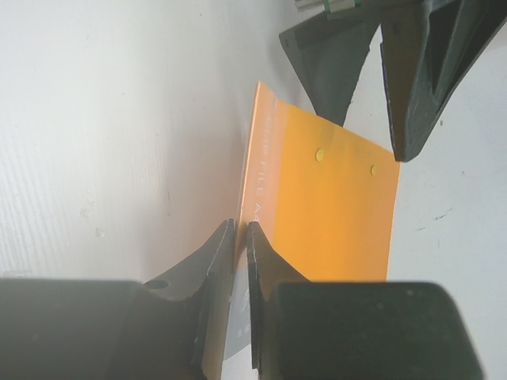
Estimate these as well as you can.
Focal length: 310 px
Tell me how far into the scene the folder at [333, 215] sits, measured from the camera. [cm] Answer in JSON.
{"result_cm": 20.1}
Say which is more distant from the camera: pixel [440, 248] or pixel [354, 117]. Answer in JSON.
{"result": "pixel [440, 248]"}
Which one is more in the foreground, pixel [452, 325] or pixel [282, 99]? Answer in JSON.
{"result": "pixel [452, 325]"}
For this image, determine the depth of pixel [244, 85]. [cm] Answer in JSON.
{"result_cm": 25.2}
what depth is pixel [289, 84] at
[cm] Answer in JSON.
{"result_cm": 27.0}
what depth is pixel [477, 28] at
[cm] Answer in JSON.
{"result_cm": 14.7}
